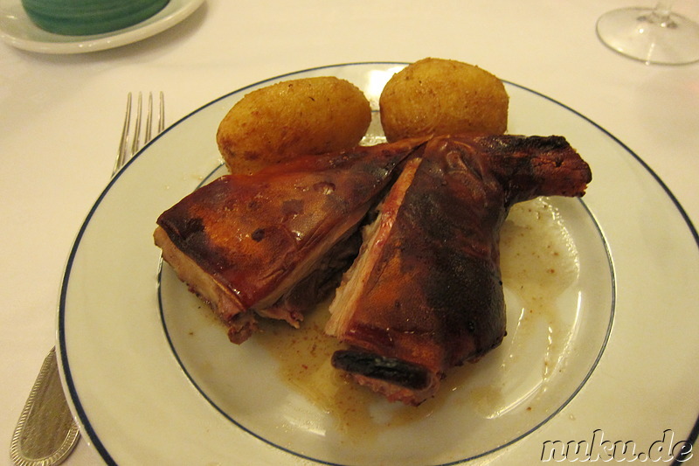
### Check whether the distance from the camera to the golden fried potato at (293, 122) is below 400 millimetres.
Yes

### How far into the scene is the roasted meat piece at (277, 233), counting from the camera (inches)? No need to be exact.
9 inches

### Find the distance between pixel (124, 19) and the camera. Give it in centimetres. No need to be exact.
40 centimetres

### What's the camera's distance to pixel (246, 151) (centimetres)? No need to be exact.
27 centimetres

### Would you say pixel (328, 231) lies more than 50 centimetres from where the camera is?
No

